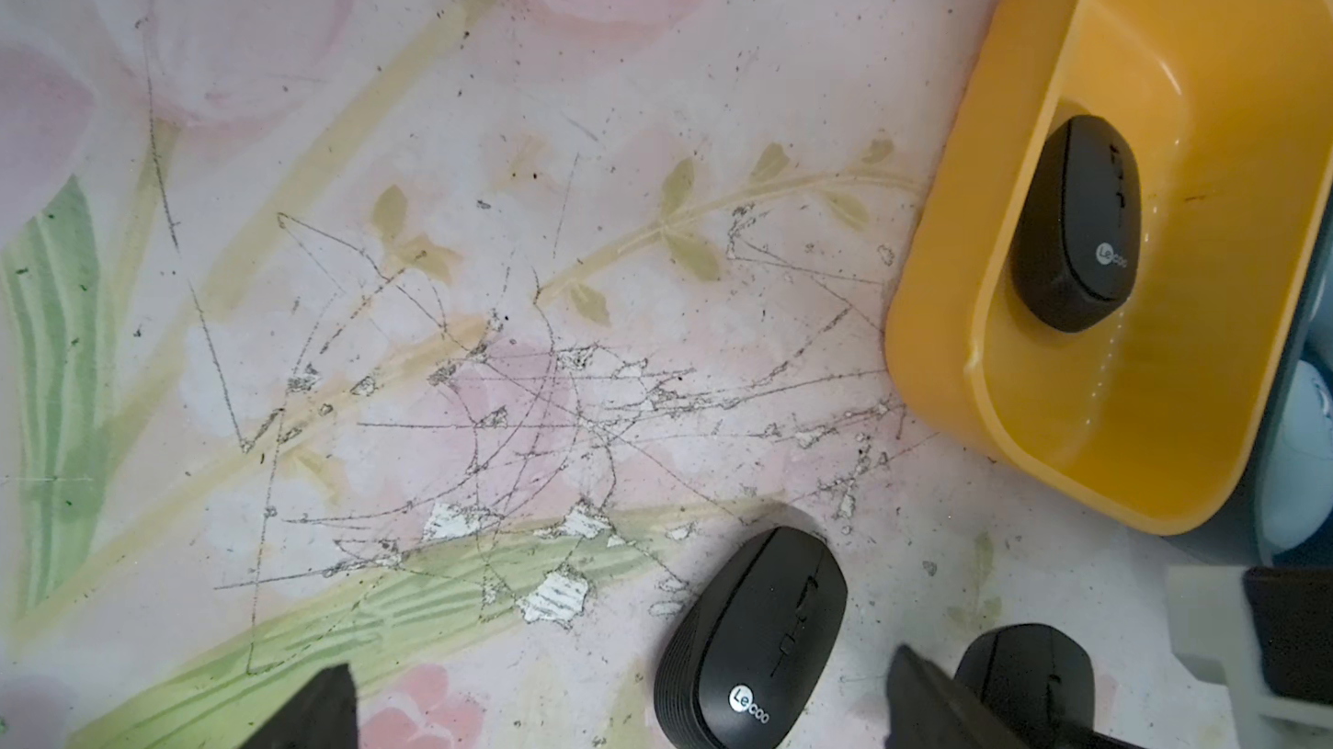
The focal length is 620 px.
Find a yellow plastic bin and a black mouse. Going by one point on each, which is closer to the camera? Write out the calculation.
Yellow plastic bin: pixel (1168, 27), depth ≈ 31.2 cm
Black mouse: pixel (746, 654), depth ≈ 24.2 cm
Depths: 24.2 < 31.2
Answer: black mouse
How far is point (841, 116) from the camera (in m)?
0.281
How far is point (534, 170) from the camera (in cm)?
24.3
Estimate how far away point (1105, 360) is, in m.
0.325
